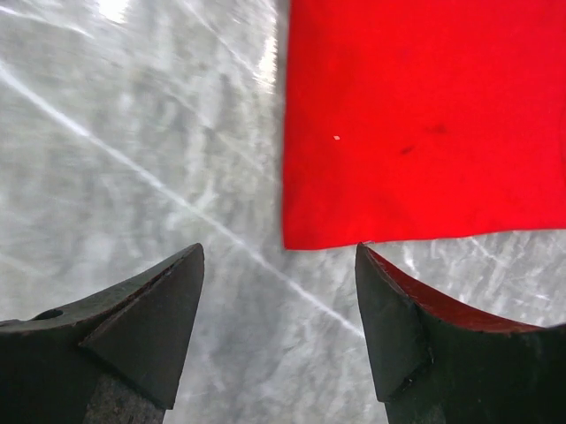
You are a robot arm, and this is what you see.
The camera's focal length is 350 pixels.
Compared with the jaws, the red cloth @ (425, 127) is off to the right.
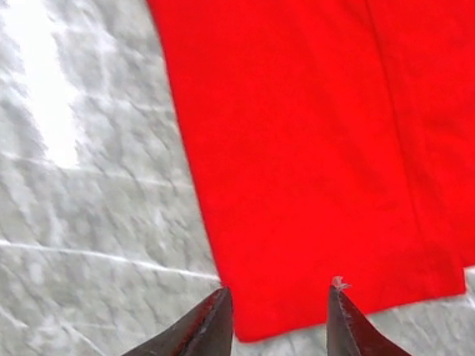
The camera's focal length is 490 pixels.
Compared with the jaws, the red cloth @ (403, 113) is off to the right.
